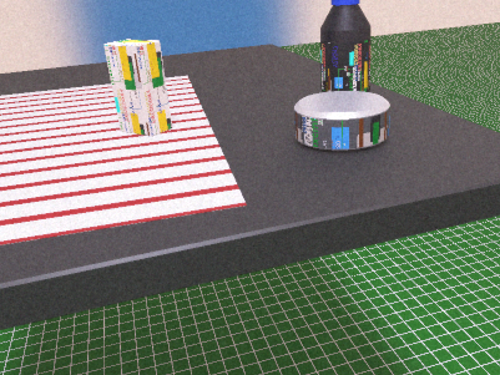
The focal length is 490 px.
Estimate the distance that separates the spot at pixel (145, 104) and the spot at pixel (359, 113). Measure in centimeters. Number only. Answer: 21.0
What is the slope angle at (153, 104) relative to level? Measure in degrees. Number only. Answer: 90
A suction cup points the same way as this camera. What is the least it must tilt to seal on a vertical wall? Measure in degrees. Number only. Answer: 24
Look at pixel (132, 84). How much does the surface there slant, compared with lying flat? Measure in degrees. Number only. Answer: 90
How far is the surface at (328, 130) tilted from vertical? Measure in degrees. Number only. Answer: 0
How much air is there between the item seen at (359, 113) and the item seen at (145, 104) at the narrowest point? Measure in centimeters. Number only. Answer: 13.7
